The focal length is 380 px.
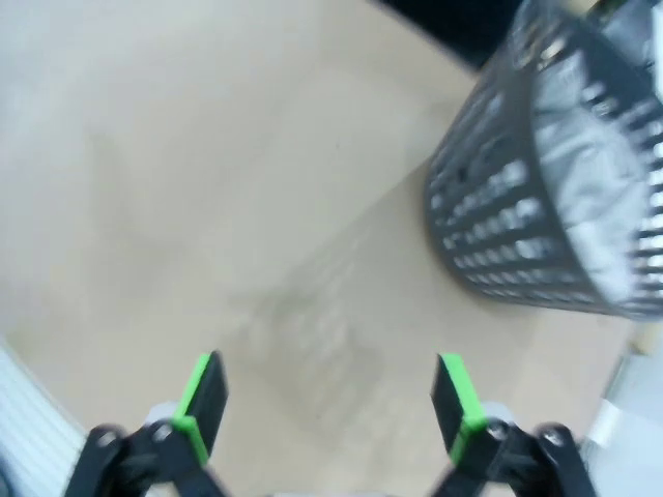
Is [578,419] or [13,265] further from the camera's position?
[578,419]

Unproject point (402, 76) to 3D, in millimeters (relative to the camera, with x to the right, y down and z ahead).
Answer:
(80, -204, 384)

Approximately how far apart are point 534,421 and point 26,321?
548mm

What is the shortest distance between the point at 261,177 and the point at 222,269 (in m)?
0.092

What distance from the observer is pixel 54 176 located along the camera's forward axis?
0.992ft

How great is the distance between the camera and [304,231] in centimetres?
33.8

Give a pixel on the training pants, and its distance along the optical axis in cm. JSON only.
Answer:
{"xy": [585, 176], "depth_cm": 14.6}

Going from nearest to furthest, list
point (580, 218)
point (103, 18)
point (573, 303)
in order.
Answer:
1. point (580, 218)
2. point (573, 303)
3. point (103, 18)

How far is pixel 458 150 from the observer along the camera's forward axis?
25.9cm

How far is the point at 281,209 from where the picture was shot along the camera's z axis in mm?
337

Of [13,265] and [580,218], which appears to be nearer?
[580,218]

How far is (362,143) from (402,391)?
0.244 m

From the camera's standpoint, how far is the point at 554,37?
0.419 ft

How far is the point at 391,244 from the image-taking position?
1.149 ft

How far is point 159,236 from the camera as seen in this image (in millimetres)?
315

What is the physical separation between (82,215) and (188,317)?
147 mm

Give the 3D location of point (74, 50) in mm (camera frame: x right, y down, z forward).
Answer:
(-310, -250, 324)

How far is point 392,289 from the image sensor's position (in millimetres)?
344
